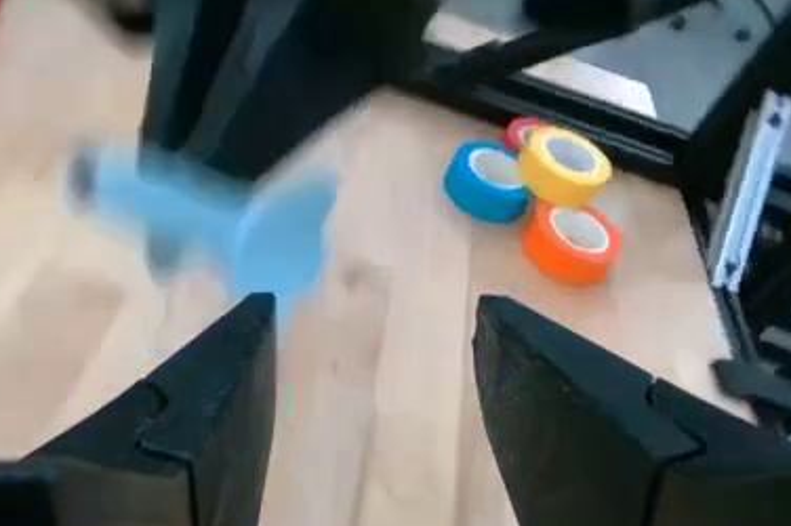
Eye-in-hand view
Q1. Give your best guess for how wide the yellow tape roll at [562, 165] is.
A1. 2.3 in.

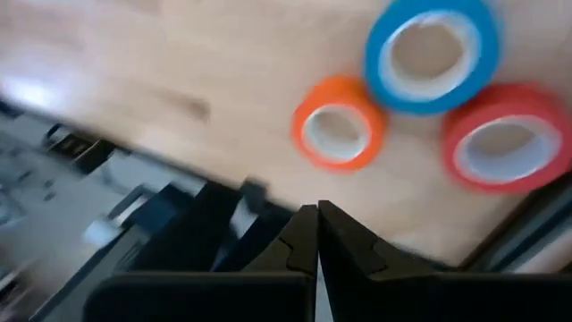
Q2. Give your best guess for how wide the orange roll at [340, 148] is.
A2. 2.3 in.

